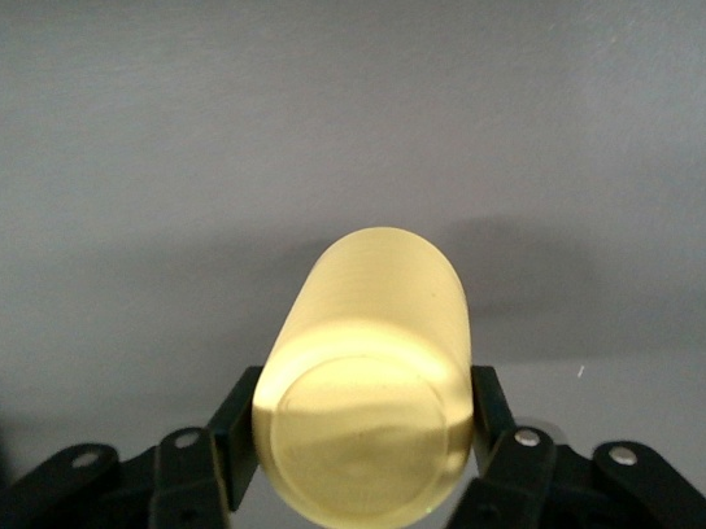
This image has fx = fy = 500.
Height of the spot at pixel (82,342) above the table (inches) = 0
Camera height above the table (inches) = 10
